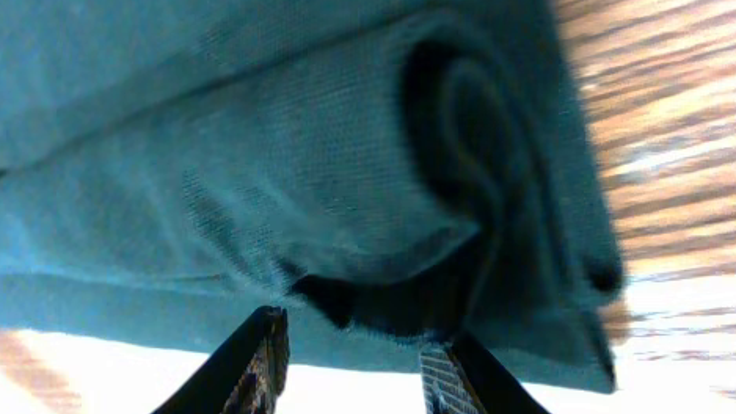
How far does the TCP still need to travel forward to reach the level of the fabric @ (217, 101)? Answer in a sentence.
Along the gripper's pointing direction, the fabric lies ahead of the fingertips by 2.2cm.
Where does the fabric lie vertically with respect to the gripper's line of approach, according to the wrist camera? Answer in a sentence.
For the arm to point straight at the fabric, its up/down shift in the gripper's own frame is 3.7cm up.
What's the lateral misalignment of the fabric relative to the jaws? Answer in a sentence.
To line the gripper up with the fabric, it needs to move 2.7cm to the left.
